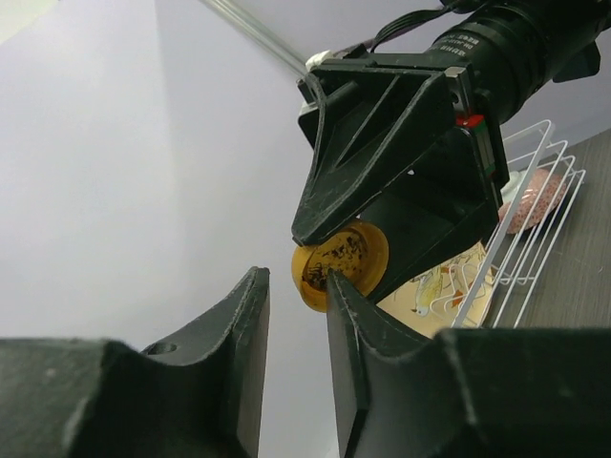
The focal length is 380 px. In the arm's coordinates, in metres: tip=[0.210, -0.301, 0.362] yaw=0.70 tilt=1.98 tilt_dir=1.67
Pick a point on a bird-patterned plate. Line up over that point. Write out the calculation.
Bird-patterned plate: at (425, 304)
Spot straight below the gripper: (299, 278)
Gap right in the image ≈ -0.012 m (measured parallel to the ground, though from here the point appears right of the landing spot)
Gap up in the image ≈ 0.376 m (measured parallel to the ground, though from here the point appears below the landing spot)
Image right, in the arm's axes = (cos(yaw), sin(yaw)) = (cos(0.70), sin(0.70)) = (0.765, 0.644)
Image up, in the arm's axes = (-sin(yaw), cos(yaw)) = (-0.644, 0.765)
Move = gap right · image right + gap up · image up = -0.012 · (0.765, 0.644) + 0.376 · (-0.644, 0.765) = (-0.251, 0.280) m
Goal = tip + move = (0.210, -0.301) + (-0.251, 0.280) = (-0.041, -0.021) m
Distance to move = √((-0.251)² + 0.280²) = 0.376 m
Lined up already (within 0.02 m)? 0.376 ≥ 0.02, so no
